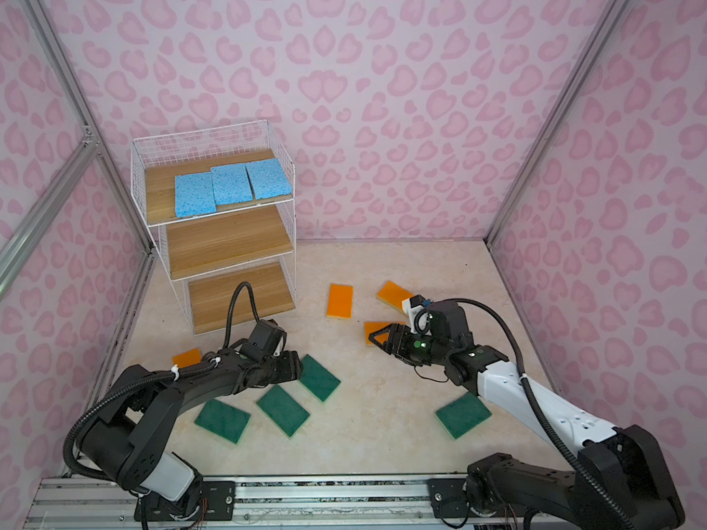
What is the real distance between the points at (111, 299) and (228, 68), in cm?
72.0
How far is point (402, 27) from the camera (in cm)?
79.7
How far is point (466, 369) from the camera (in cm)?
61.7
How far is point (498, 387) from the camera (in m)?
0.56
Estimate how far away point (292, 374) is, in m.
0.81
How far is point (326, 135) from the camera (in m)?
0.98
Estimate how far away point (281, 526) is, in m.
0.72
